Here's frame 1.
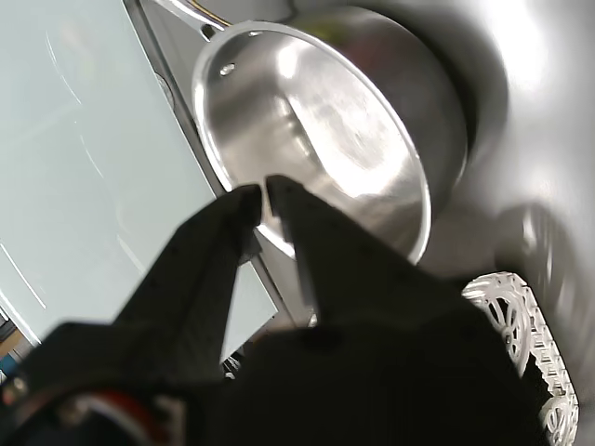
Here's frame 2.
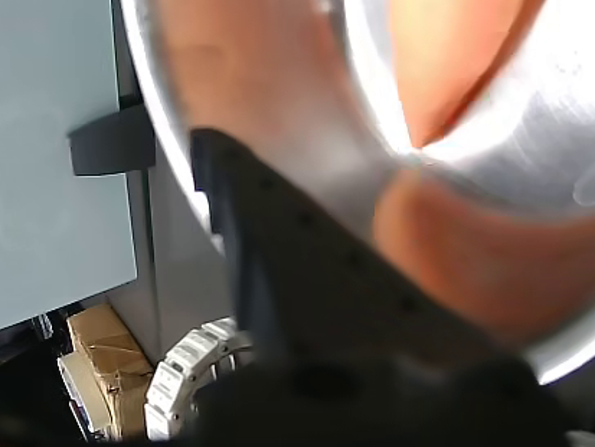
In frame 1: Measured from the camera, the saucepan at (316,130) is 37 cm away.
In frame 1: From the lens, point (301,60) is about 33 cm away.
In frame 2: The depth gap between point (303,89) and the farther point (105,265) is 29 cm.
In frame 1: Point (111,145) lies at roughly 52 cm from the camera.
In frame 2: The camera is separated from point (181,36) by 24 cm.
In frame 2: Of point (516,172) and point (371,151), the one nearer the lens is point (516,172).
